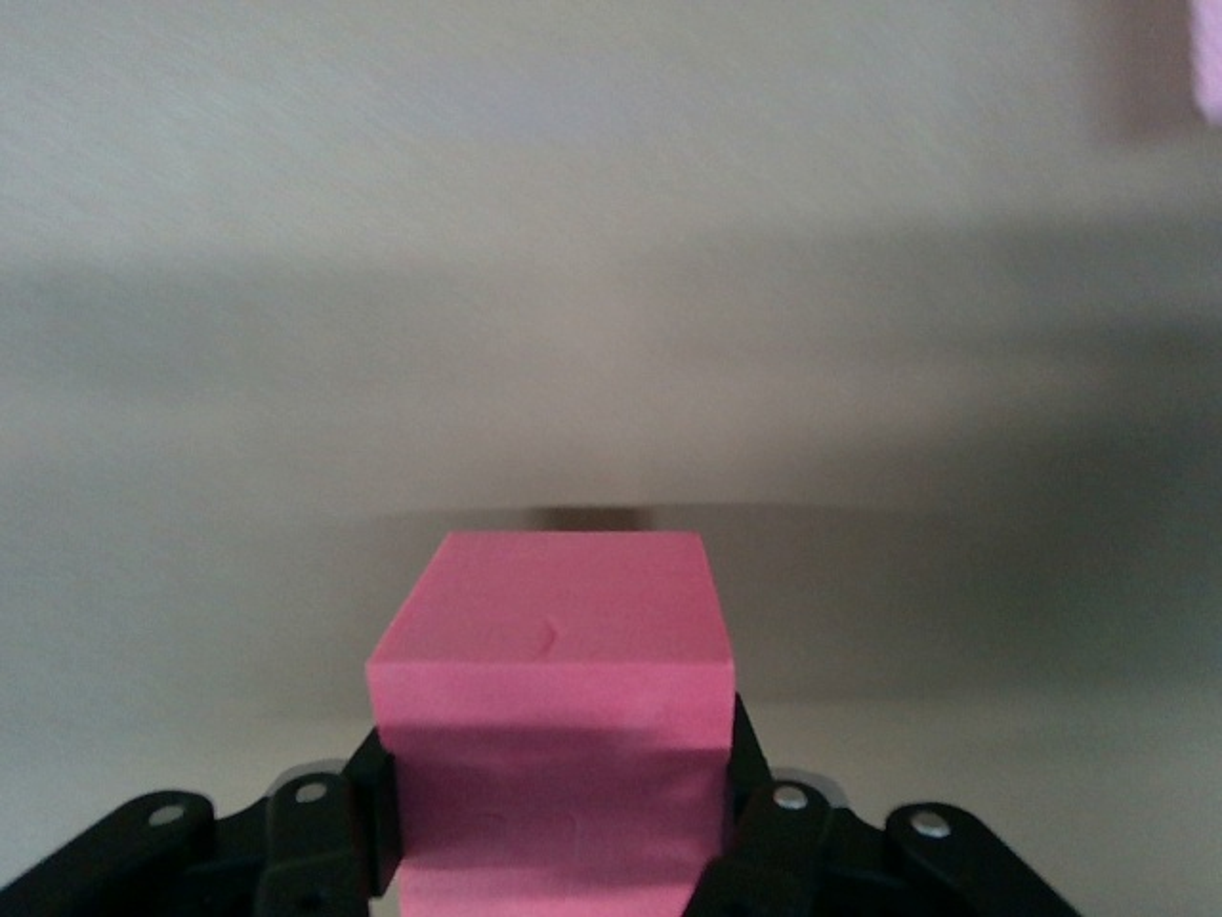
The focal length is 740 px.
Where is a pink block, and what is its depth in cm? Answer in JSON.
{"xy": [554, 667], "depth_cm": 11.5}
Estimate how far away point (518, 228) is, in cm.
17.6
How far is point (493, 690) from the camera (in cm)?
11.6
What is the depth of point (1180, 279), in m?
0.179
